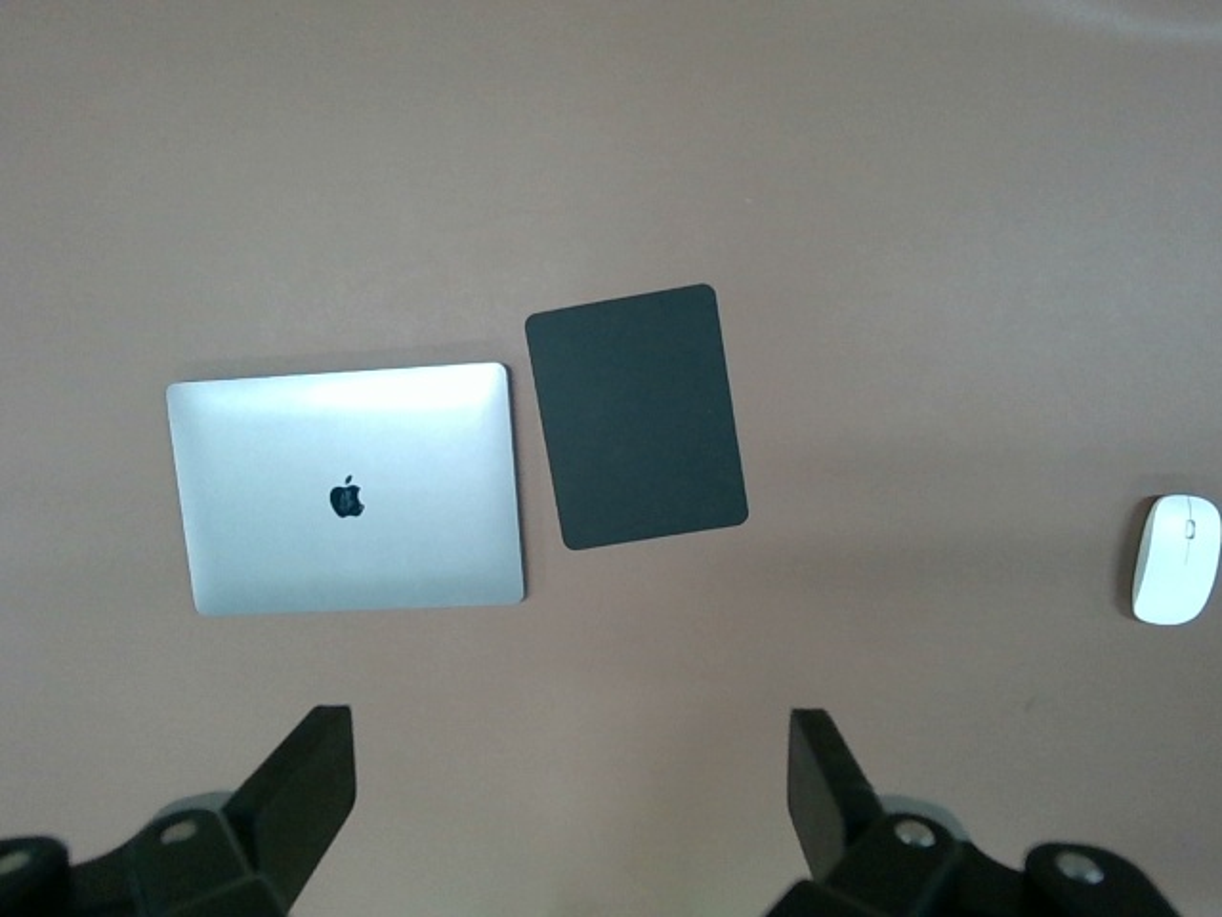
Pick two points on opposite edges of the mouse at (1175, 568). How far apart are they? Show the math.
Physical size ≈ 11.2 cm
Edges: (1163, 623), (1192, 495)
Size in pixels = √((1192 − 1163)² + (623 − 495)²) = 131 px
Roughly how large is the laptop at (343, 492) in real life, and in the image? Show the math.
Physical size ≈ 30.4 cm
Edges: (181, 503), (514, 482)
Size in pixels = √((514 − 181)² + (503 − 482)²) = 334 px
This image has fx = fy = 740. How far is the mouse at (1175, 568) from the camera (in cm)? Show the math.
Depth = focal length × physical size / size in pixels = 740 × 11.2 / 131 = 63.3 cm
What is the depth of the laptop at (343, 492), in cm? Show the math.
Depth = focal length × physical size / size in pixels = 740 × 30.4 / 334 = 67.4 cm
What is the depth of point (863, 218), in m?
0.611
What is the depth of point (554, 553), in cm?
65.6
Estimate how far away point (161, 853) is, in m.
0.109
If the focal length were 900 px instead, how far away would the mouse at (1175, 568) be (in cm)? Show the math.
Depth = focal length × physical size / size in pixels = 900 × 11.2 / 131 = 76.9 cm
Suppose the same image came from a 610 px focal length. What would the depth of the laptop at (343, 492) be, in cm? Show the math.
Depth = focal length × physical size / size in pixels = 610 × 30.4 / 334 = 55.5 cm
